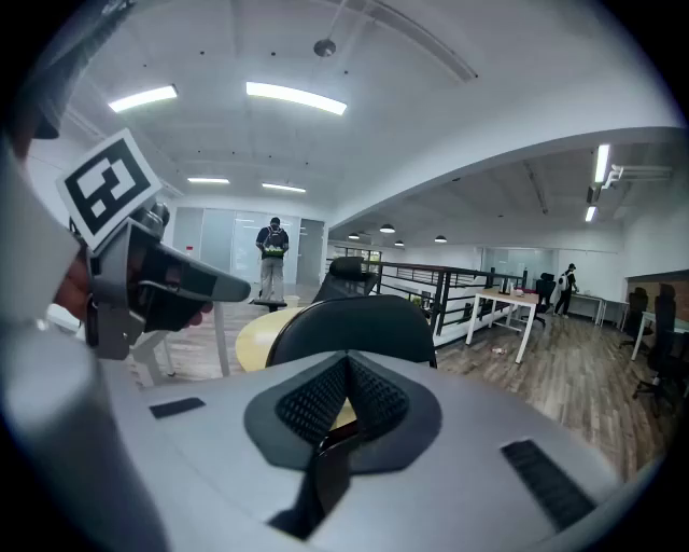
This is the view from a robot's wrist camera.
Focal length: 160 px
Measured from the camera, the point at 418,337 is 411 mm away.
From the viewpoint of this photo, the point at 332,308 is 324 mm away.
Measured in 3D, the distance from the point at 332,308 to the point at 418,337 is 266 mm.
